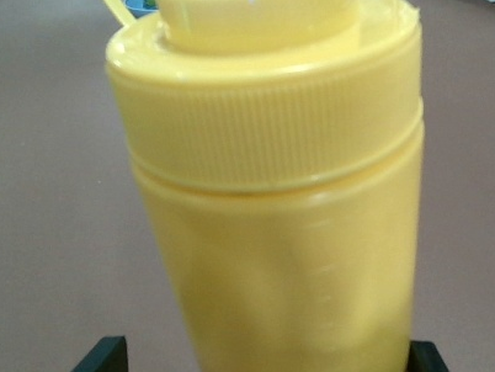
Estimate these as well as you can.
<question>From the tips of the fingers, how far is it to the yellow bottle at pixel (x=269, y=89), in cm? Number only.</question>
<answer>11.5</answer>
